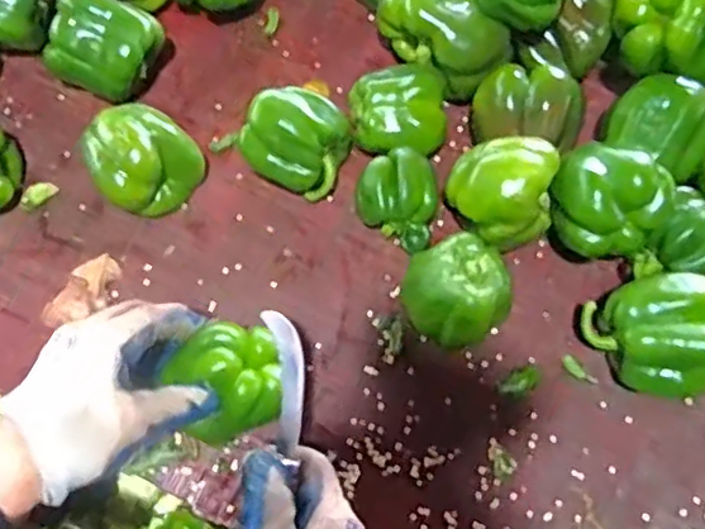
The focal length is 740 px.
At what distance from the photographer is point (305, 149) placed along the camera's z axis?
0.541 metres

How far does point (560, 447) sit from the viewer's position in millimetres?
530

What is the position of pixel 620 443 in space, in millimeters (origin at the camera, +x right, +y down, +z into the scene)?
(191, 127, 533)

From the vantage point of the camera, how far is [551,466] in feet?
1.726

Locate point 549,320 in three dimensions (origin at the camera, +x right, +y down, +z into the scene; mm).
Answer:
(147, 42, 556)

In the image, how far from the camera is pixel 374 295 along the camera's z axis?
22.01 inches

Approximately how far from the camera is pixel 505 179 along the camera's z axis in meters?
0.502

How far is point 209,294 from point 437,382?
0.595ft

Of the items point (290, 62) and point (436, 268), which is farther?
point (290, 62)

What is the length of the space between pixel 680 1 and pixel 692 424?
0.297 metres

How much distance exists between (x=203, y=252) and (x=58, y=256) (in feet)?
0.357

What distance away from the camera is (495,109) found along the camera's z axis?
0.550 metres

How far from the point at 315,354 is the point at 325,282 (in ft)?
0.185

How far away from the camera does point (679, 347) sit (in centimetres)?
48.4

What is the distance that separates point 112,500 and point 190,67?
1.197 feet

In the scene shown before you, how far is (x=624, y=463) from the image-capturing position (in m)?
0.529

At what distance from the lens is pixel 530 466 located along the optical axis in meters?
0.525

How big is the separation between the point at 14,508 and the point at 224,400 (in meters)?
0.132

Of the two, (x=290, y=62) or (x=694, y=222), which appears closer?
(x=694, y=222)

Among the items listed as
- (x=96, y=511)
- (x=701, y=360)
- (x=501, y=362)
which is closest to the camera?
(x=701, y=360)

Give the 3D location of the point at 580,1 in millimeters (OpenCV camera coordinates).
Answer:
(172, -198, 565)

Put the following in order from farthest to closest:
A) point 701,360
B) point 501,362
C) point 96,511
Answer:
point 96,511 > point 501,362 > point 701,360
